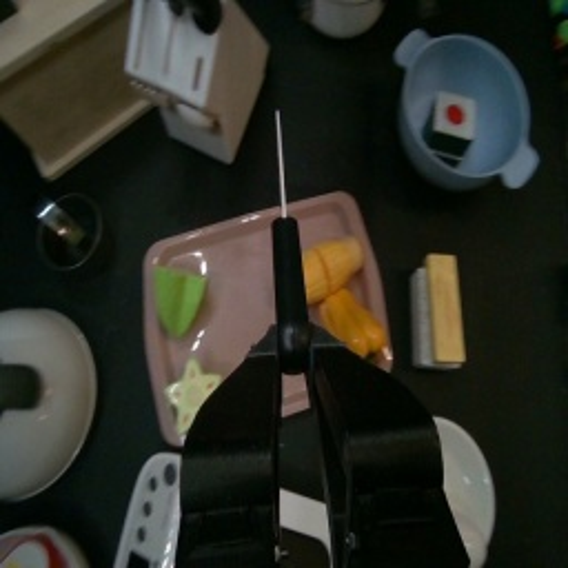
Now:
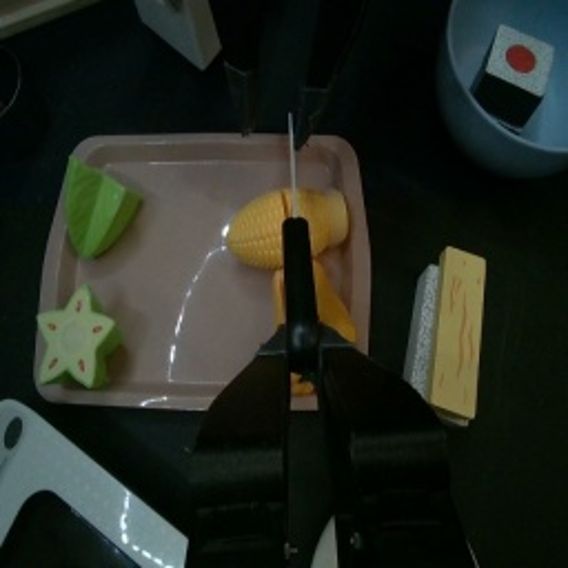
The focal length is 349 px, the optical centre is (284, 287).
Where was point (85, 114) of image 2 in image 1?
[143, 224]
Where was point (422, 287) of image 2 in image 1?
[416, 284]
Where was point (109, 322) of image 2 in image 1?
[217, 377]
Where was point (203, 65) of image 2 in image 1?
[230, 160]
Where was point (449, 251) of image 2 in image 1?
[430, 257]
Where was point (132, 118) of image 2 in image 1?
[181, 217]
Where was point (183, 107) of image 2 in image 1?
[218, 198]
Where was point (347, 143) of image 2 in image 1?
[347, 194]
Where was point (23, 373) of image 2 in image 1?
[149, 434]
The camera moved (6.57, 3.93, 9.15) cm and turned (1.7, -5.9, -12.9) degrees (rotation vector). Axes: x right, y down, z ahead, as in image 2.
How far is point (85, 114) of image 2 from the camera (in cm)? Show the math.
In image 1: (143, 224)
Lens distortion: small, but non-square pixels can throw off triangulation
Estimated depth ≈ 27.6 cm
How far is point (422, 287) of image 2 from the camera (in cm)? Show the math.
In image 1: (416, 284)
Lens distortion: small
With the camera's turn undone = (416, 284) rotated by (-1.7, 5.9, 12.9) degrees = (455, 329)
Disparity in y = 329 − 287 = 42 px
Pixels from centre = 329 − 287 = 42 px
Depth = (focal length × move down − pixels from centre × move ahead) / disparity = (349 × 3.93 − 42 × 9.15) / 42 = (1371.57 − 384.3) / 42 = 987.27 / 42 = 23.5 cm
